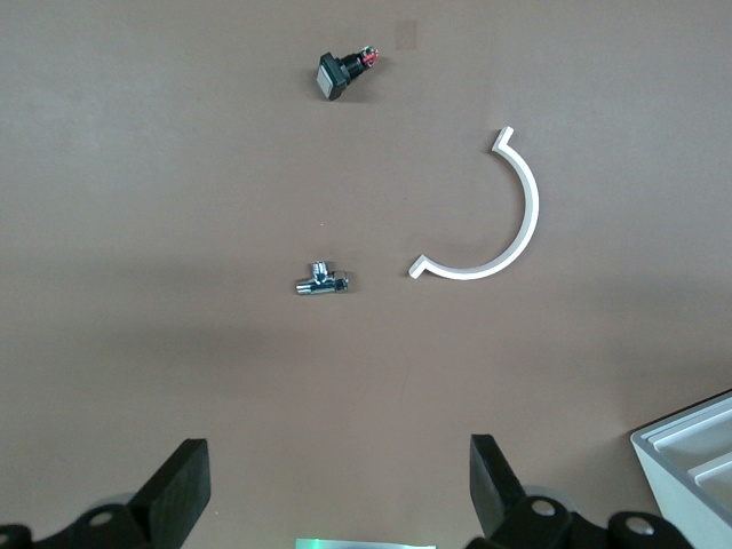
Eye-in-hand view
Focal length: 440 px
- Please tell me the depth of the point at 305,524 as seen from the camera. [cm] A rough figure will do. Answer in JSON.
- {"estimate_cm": 60}
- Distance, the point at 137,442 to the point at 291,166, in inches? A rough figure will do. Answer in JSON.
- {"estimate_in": 16}
